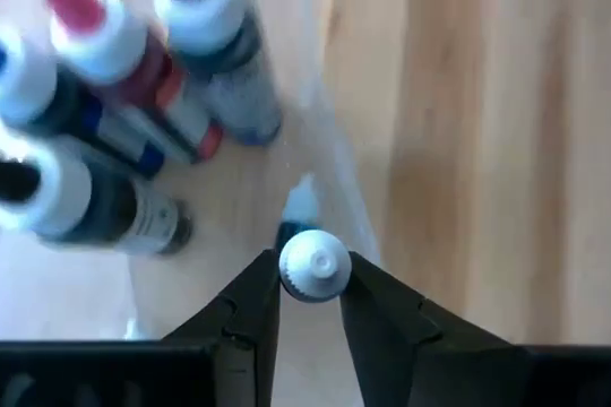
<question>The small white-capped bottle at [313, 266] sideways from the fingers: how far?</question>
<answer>left by 0.3 centimetres</answer>
